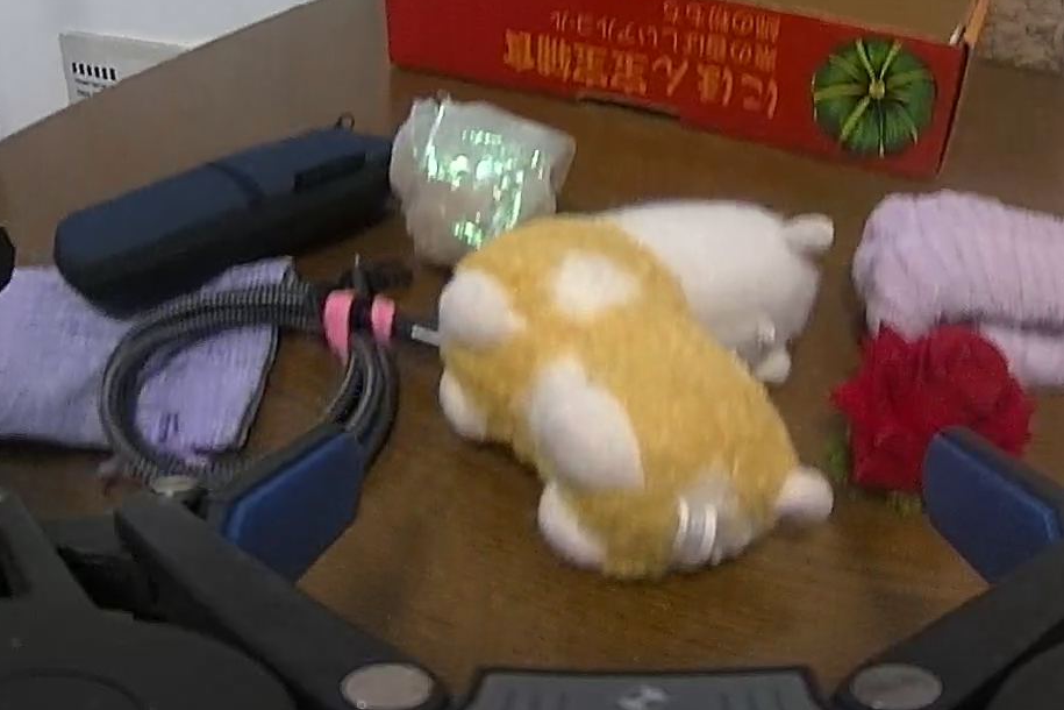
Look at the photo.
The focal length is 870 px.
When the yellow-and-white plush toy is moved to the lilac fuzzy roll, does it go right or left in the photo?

right

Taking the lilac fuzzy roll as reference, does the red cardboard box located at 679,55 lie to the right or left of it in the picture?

left

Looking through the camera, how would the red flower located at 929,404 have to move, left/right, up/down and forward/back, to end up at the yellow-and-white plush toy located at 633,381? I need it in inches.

left 2.9, up 0.5, back 1.2

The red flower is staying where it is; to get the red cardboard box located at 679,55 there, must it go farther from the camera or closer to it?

closer

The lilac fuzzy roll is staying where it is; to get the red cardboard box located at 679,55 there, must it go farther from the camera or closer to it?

closer

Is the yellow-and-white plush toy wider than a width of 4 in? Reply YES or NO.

NO

